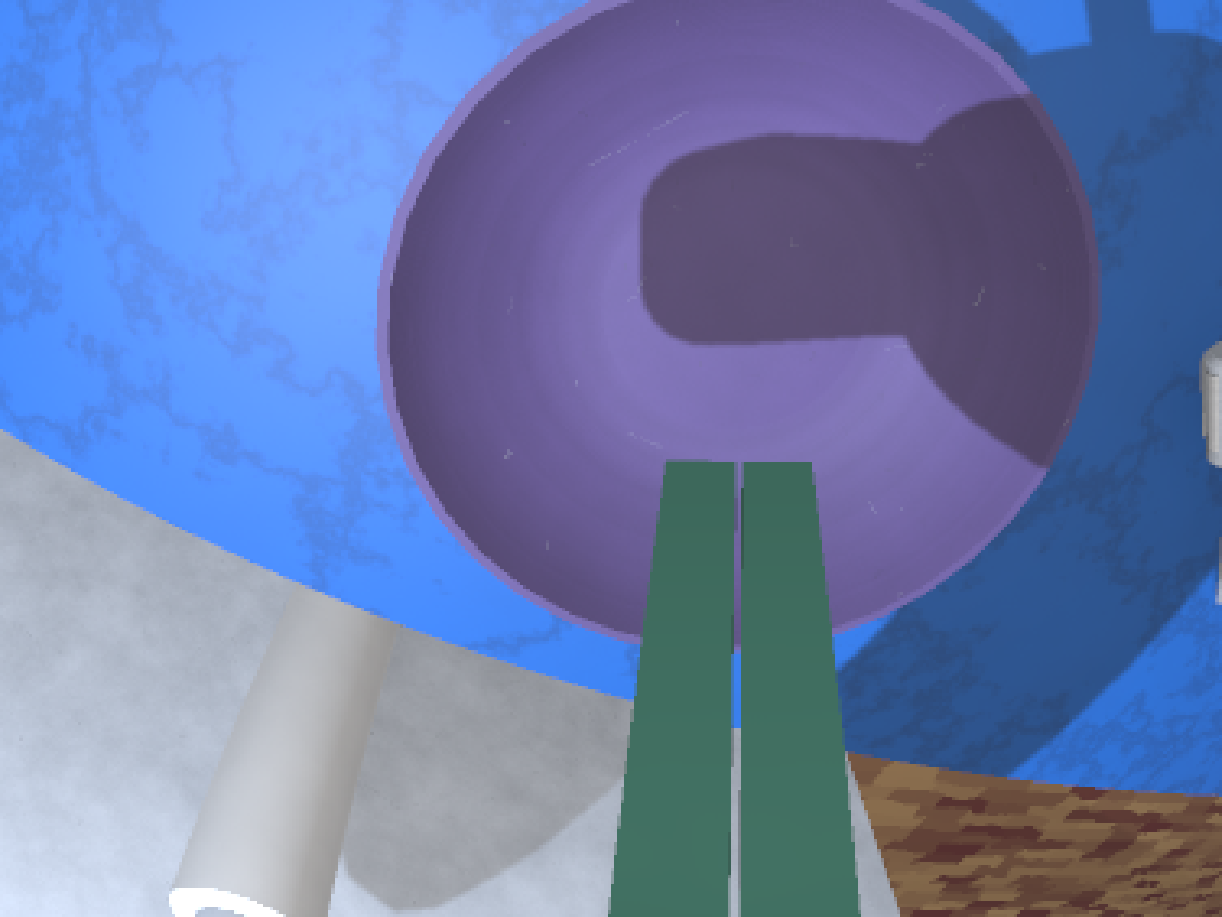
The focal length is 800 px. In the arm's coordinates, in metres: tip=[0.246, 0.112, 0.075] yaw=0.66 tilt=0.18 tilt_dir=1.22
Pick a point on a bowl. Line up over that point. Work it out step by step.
Bowl: pixel (739, 287)
Going straight down, the gripper lands at: (686, 300)
Offset right in the image ~ 0.014 m
Offset up in the image ~ 0.003 m
Image right, in the arm's axes = (cos(yaw), sin(yaw)) = (cos(0.66), sin(0.66)) = (0.790, 0.613)
Image up, in the arm's axes = (-sin(yaw), cos(yaw)) = (-0.613, 0.790)
Move = offset right * image right + offset up * image up = 0.014 * (0.790, 0.613) + 0.003 * (-0.613, 0.790) = (0.009, 0.011) m
Goal = tip + move = (0.246, 0.112) + (0.009, 0.011) = (0.255, 0.123) m
Length of the move = sqrt(0.009**2 + 0.011**2) = 0.014 m
Already lined up (within 0.02 m)? 0.014 < 0.02, so yes
